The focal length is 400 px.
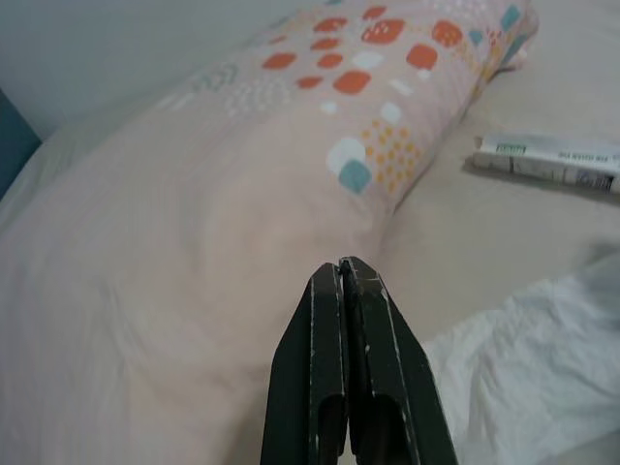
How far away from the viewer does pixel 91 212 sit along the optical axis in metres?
0.268

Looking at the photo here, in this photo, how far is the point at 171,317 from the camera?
19.2 cm

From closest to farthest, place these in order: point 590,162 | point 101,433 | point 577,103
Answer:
point 101,433 < point 590,162 < point 577,103

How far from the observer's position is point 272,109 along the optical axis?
0.953ft

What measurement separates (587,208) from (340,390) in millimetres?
332

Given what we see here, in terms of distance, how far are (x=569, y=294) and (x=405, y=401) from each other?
25.9 cm

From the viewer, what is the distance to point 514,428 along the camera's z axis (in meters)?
0.223

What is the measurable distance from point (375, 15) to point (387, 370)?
39.1cm

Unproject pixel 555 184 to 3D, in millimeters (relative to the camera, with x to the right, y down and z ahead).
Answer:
(209, -42, 339)

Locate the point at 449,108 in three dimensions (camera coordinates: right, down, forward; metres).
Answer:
(0.116, -0.106, 0.336)

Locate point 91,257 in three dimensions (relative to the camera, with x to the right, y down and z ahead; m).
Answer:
(-0.129, 0.014, 0.231)

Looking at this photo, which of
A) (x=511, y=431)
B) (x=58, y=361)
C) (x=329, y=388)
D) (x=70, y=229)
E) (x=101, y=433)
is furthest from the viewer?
(x=70, y=229)

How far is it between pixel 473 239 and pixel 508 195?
0.197 feet

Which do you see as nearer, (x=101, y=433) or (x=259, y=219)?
(x=101, y=433)

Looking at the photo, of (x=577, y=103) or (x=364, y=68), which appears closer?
(x=364, y=68)

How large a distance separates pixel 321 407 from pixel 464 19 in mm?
406

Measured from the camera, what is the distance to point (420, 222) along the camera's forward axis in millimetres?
345

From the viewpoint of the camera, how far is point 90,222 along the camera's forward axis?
25.8 centimetres

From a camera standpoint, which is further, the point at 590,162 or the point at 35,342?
the point at 590,162

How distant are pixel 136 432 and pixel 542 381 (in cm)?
22.2

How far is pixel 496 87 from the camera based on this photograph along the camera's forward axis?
1.523 feet

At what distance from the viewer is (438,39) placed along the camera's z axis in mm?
349

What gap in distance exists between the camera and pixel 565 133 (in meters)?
0.380
